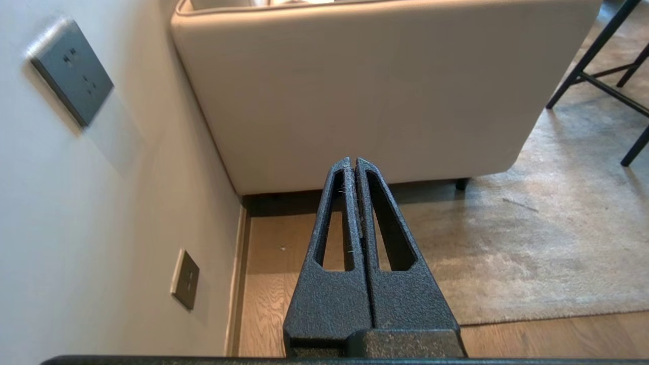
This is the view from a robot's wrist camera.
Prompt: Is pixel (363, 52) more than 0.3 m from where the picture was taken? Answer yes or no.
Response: yes

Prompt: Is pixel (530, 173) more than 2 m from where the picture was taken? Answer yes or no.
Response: no

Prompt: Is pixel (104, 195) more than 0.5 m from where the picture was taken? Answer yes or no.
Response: no

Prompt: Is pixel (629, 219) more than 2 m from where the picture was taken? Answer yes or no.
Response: no

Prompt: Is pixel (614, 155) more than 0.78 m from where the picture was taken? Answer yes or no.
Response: yes

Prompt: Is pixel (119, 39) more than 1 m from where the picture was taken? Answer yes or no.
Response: no

